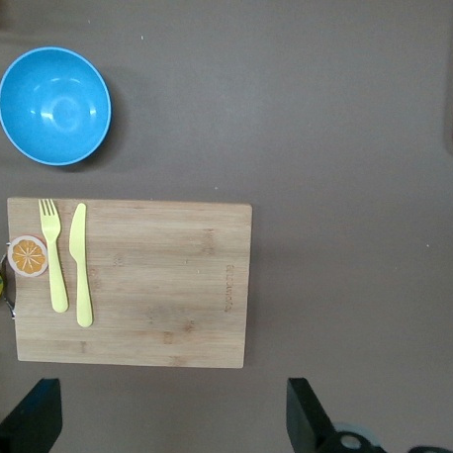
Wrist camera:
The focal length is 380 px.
**Question:** How far is it, along the gripper's heading, from the fingertips to the wooden cutting board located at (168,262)? Reply in plain English.
**Answer:** For the fingertips to be even with the wooden cutting board, the arm must advance 371 millimeters.

**Question:** Is the orange slice located at (28,259) leftward or rightward of the gripper? Reply in plain English.
**Answer:** With the gripper as reference, the orange slice located at (28,259) sits to the left.

**Question:** Fingertips to the blue bowl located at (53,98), what's the distance? Reply in plain English.
**Answer:** From the end effector fingertips to the blue bowl it is 448 millimeters.

**Question:** distance left right from fingers to the wooden cutting board? Reply in plain English.
**Answer:** I need to move sideways to line up with the wooden cutting board, and the move is 32 millimeters to the left.

**Question:** What's the vertical misalignment between the gripper heading and the orange slice located at (28,259), seen in the wrist cam? Reply in plain English.
**Answer:** In the tool frame, the up-or-down offset from the tool line to the orange slice located at (28,259) is 5 millimeters up.

